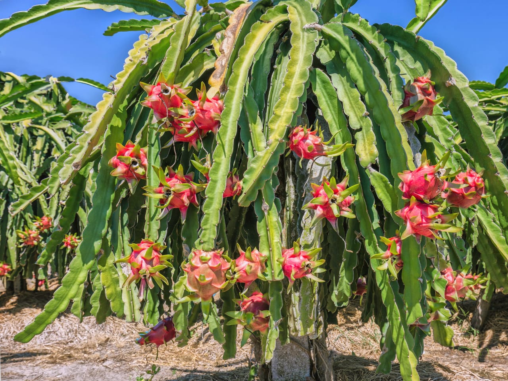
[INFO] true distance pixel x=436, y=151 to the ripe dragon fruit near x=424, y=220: 0.53 meters
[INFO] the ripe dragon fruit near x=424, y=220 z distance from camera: 1.17 meters
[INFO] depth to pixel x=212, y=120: 1.29 meters
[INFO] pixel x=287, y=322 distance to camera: 1.42 meters
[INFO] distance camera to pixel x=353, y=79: 1.44 meters
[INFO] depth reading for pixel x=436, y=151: 1.63 meters
